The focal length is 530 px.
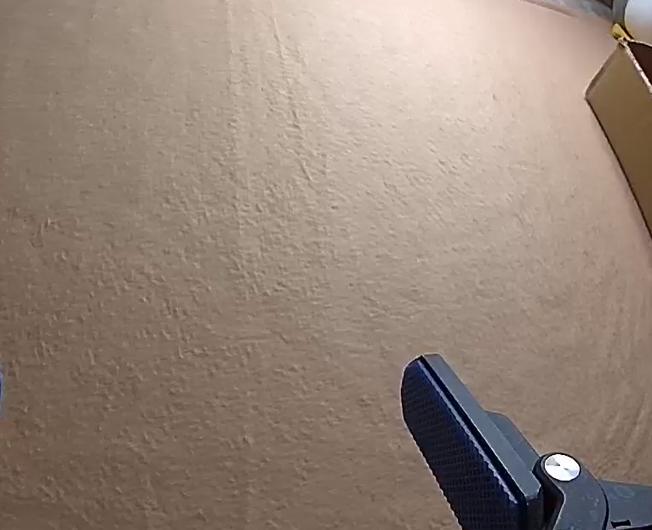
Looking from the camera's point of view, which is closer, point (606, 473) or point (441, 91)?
point (606, 473)

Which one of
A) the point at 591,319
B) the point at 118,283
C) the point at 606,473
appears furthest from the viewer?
the point at 591,319

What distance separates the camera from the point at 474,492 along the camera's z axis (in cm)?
8.5

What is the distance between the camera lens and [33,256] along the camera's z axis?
22.4 cm

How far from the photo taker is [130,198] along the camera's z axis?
25.3 cm

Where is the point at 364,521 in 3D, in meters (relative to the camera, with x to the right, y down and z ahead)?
(0.022, 0.113, 0.214)

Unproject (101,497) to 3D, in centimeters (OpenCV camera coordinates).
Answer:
(-8.7, 9.9, 18.9)

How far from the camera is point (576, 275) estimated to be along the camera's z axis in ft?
1.01

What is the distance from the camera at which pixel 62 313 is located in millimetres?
218

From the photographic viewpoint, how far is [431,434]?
0.341ft

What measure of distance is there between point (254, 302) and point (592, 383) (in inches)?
7.99

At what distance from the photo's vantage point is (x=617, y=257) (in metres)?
0.33

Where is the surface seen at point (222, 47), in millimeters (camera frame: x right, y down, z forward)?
(-64, -143, 319)

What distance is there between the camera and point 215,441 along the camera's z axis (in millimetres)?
213

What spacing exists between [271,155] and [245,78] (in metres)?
0.06

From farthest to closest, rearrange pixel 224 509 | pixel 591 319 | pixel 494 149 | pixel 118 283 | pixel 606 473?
1. pixel 494 149
2. pixel 591 319
3. pixel 606 473
4. pixel 118 283
5. pixel 224 509

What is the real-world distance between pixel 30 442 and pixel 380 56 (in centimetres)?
32.2

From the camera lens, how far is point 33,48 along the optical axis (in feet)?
0.92

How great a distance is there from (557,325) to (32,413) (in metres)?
0.28

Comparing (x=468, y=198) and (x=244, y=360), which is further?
(x=468, y=198)

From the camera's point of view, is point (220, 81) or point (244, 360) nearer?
point (244, 360)

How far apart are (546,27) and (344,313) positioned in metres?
0.37

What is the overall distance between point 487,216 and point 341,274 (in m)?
0.11
